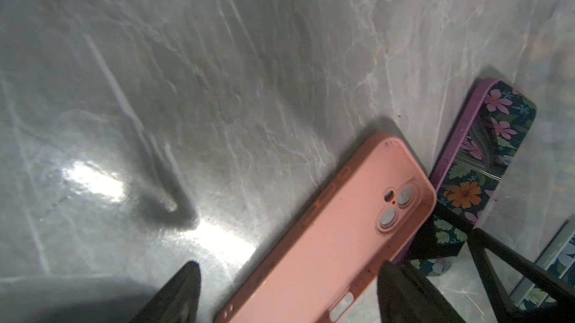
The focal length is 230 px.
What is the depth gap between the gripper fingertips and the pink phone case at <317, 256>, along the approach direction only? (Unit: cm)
3.8
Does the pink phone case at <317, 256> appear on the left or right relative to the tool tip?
right
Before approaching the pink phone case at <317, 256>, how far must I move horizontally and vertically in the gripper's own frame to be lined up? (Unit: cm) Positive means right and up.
(1.8, -3.7)
